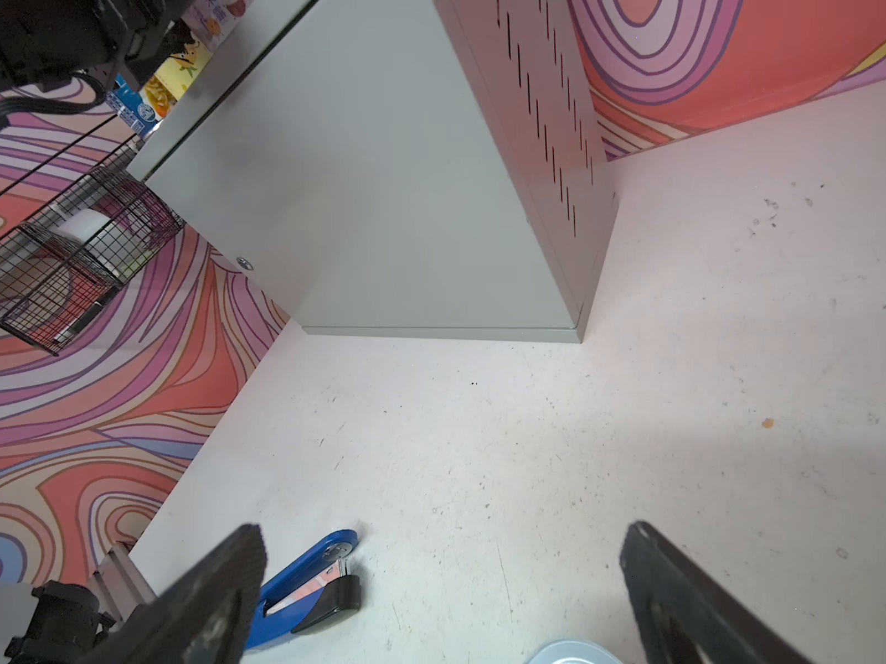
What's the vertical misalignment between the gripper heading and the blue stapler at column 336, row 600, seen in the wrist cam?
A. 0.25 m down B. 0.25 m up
A. 0.25 m down
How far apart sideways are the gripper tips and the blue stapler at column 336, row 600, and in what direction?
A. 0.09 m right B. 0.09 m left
B. 0.09 m left
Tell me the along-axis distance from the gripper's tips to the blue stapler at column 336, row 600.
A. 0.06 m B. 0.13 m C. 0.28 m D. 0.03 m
B. 0.13 m
